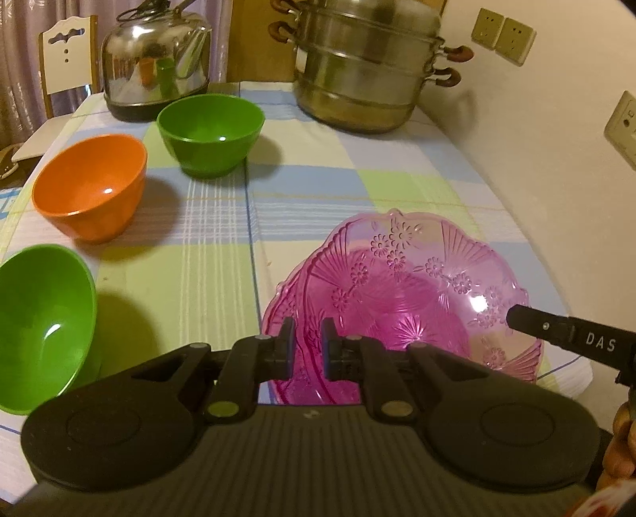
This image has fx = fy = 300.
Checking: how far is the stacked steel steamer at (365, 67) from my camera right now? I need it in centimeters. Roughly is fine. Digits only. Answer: 41
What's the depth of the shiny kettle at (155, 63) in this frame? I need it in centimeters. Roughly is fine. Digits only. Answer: 38
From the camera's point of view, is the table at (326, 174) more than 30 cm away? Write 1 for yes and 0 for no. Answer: 1
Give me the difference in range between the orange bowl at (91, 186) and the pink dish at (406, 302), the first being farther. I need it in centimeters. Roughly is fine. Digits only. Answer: 8
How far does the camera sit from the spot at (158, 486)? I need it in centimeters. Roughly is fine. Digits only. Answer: 3
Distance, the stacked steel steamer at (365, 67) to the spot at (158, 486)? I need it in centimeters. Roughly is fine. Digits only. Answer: 53
